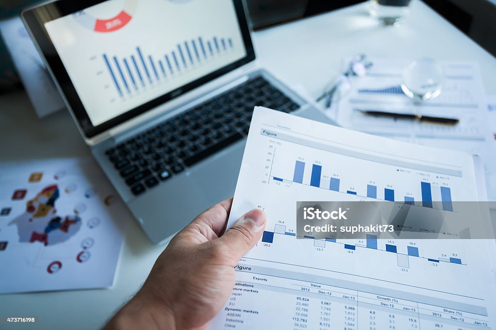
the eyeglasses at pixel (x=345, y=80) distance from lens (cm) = 68.8
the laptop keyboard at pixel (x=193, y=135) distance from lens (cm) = 63.8
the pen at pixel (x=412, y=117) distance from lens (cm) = 65.3
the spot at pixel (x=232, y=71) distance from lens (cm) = 69.3
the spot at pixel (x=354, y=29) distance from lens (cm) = 79.7
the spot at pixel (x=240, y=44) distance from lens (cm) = 68.4
